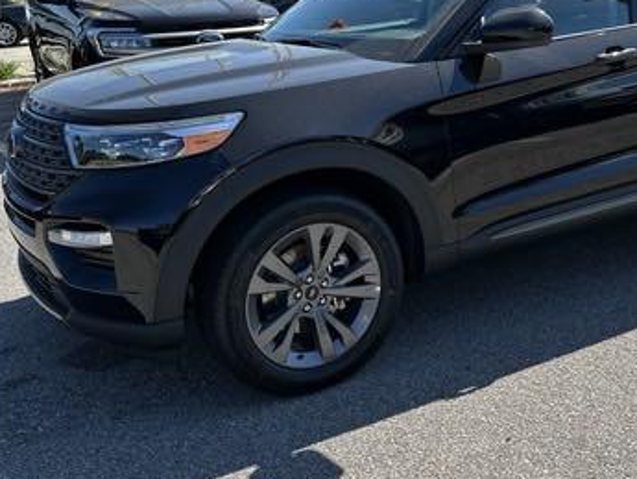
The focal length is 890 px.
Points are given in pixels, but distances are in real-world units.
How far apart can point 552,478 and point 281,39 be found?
240 centimetres

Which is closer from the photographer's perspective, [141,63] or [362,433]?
[362,433]

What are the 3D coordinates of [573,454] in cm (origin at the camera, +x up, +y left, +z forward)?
(-71, -84, 293)

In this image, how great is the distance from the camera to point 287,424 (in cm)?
326

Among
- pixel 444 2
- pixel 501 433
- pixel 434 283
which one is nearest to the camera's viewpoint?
pixel 501 433

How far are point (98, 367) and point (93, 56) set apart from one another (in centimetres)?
473

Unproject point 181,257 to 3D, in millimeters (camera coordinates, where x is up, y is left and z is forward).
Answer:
(-60, 464, 3105)

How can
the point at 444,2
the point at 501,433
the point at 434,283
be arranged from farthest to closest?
the point at 434,283, the point at 444,2, the point at 501,433

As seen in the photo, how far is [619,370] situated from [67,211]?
216 centimetres

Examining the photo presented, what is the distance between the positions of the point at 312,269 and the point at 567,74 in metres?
1.40

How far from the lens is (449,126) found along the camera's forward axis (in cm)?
346

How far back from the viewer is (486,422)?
3.16m

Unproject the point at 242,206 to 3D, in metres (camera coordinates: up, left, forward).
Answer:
(0.12, 0.27, 3.21)

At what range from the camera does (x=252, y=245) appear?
10.4 ft

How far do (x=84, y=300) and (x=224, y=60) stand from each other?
3.85 feet

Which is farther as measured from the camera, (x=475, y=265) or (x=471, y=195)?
(x=475, y=265)

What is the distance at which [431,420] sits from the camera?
321 centimetres

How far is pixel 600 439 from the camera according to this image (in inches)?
118

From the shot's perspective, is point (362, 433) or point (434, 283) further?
point (434, 283)

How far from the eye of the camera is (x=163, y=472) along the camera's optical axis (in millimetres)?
3044

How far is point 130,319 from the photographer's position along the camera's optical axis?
10.4 ft

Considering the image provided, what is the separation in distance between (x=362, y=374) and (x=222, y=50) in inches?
62.3

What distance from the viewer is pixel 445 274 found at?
457cm
